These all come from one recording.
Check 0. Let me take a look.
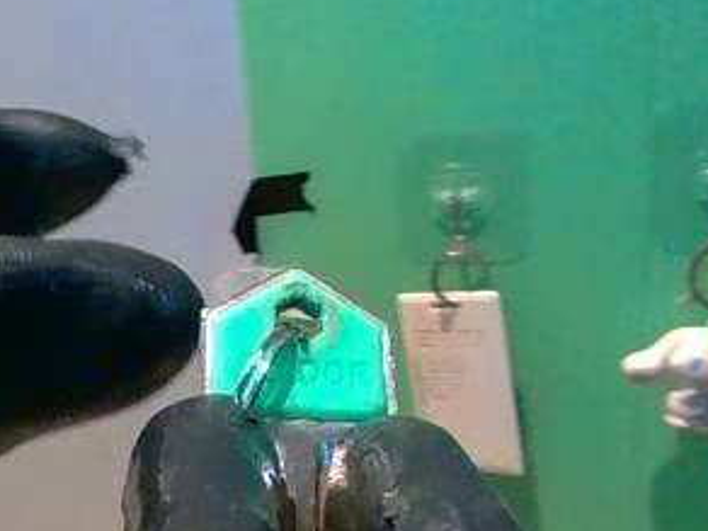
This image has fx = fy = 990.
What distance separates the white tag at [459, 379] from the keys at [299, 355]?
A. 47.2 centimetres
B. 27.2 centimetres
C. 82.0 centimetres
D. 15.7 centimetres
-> B
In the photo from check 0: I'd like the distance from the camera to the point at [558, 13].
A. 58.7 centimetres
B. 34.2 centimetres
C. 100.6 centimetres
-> B
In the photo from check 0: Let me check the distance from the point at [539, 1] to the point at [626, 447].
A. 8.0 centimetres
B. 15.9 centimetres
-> B
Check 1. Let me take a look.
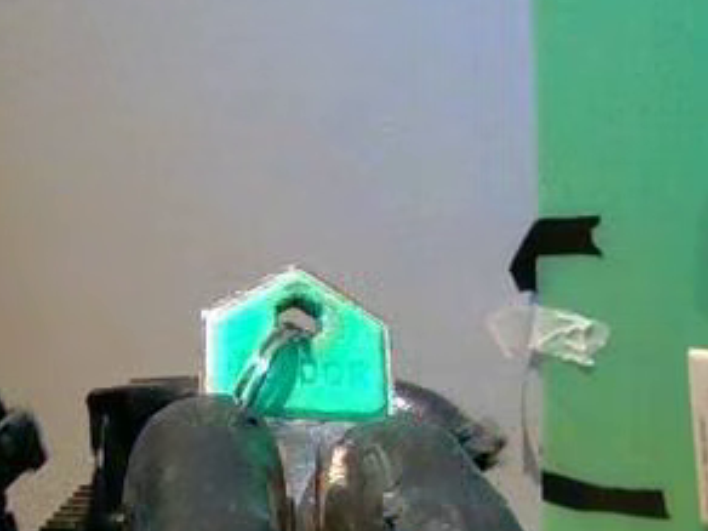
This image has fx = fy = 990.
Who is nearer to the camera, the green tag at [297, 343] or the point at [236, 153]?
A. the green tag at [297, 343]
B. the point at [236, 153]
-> A
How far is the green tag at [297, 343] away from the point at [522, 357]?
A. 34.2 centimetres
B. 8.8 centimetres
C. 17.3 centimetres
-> A
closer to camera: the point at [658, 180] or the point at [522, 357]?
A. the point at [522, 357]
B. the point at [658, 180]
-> B
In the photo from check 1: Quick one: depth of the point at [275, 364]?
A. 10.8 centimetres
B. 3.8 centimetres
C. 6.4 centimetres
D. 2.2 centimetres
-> A
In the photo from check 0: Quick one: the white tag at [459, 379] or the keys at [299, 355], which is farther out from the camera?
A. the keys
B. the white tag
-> B
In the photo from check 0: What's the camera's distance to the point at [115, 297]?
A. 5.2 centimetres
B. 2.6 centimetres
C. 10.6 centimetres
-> C
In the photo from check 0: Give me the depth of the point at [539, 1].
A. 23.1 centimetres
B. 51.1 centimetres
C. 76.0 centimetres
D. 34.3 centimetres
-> D
